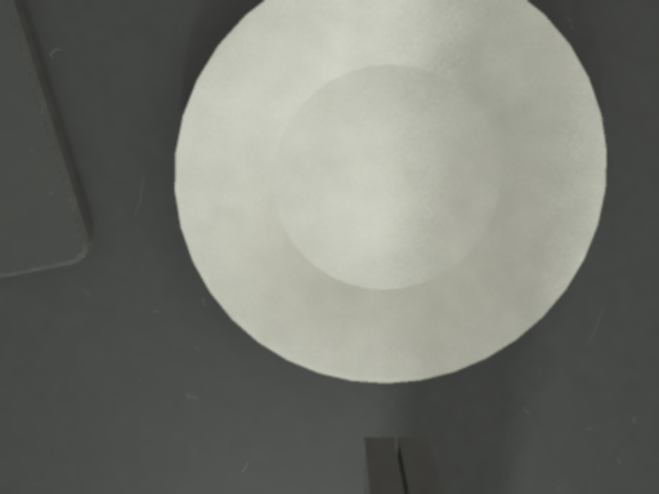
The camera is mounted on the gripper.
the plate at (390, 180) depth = 9.4 in
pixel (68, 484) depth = 11.0 in
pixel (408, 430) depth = 10.8 in
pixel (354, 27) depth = 8.5 in
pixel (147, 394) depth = 10.5 in
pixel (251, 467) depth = 10.9 in
